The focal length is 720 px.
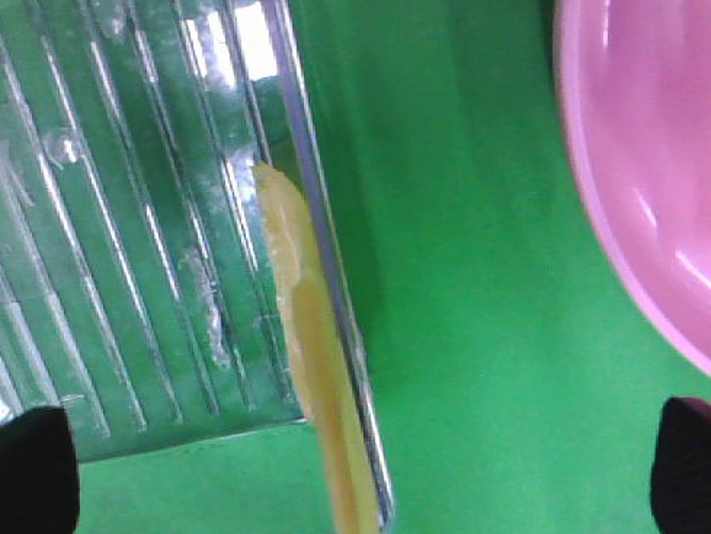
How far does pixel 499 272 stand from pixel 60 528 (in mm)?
126

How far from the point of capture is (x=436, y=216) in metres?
0.191

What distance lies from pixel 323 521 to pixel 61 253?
11.6 cm

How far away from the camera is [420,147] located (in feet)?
0.602

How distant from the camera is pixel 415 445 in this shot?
0.221 metres

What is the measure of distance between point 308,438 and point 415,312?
0.053m

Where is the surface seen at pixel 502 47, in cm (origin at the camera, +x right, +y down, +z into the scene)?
(3.6, -5.3, 17.4)

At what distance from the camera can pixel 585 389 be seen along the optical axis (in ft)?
0.700

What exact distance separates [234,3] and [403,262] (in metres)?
0.078

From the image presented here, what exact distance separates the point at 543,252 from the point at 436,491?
0.280ft

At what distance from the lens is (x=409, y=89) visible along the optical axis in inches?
7.00

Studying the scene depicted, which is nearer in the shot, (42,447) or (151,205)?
(42,447)

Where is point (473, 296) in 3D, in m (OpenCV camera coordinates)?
(0.033, 0.008, 0.201)

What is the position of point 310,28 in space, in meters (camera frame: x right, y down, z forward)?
(-0.011, -0.057, 0.172)

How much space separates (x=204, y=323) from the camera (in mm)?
202

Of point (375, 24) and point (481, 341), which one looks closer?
point (375, 24)

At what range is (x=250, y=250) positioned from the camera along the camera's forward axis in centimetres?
19.3

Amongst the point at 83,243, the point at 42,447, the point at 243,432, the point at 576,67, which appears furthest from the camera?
the point at 243,432

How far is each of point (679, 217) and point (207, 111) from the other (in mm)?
121

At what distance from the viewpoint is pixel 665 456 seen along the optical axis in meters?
0.118

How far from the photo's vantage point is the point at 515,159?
0.607ft

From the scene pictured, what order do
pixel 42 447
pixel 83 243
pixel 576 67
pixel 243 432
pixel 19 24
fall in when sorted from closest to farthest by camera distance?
pixel 42 447, pixel 576 67, pixel 19 24, pixel 83 243, pixel 243 432

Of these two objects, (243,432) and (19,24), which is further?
(243,432)
